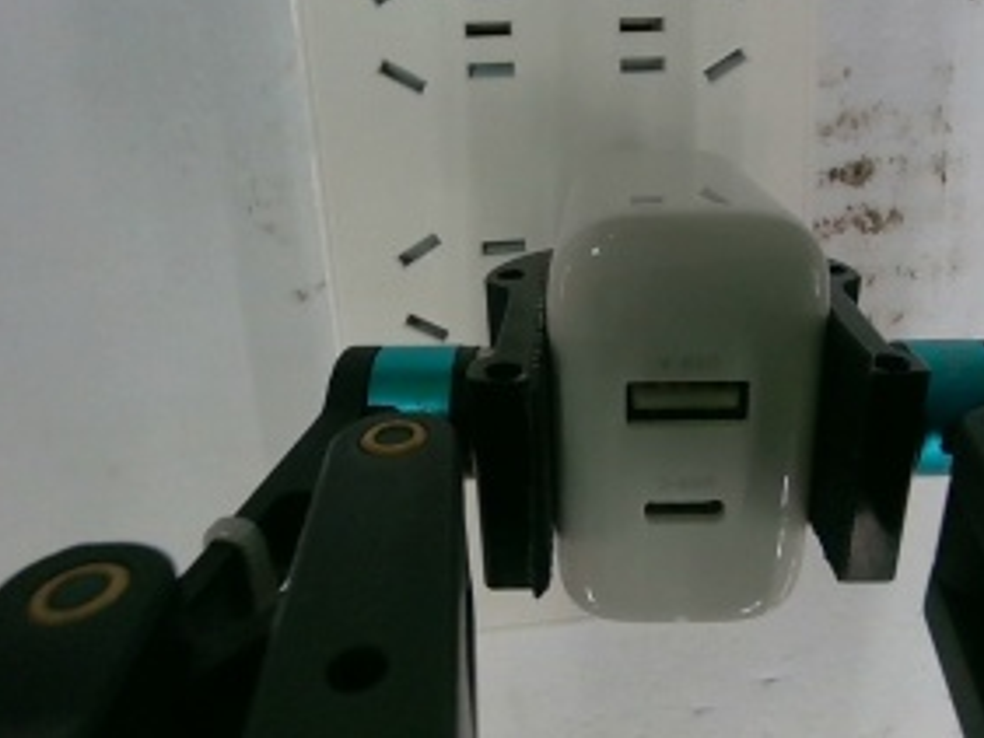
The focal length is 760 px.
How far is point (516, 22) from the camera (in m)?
0.12
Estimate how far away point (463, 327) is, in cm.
13.3
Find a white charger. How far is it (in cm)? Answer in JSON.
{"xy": [688, 292], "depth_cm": 8.6}
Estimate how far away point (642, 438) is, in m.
0.09
